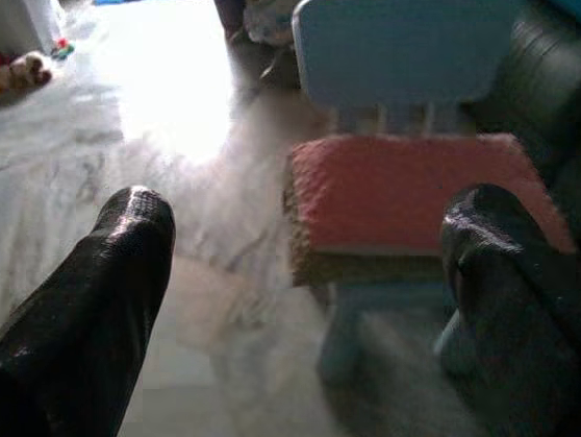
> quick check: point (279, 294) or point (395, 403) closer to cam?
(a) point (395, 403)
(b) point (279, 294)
a
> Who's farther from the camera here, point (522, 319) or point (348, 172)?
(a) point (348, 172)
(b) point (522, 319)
a
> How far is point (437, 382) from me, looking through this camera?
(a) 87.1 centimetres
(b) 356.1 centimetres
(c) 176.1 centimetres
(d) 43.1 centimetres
a
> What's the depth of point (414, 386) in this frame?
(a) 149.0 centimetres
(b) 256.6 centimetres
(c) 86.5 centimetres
c
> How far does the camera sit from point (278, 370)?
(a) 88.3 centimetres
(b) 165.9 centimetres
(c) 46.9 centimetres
a
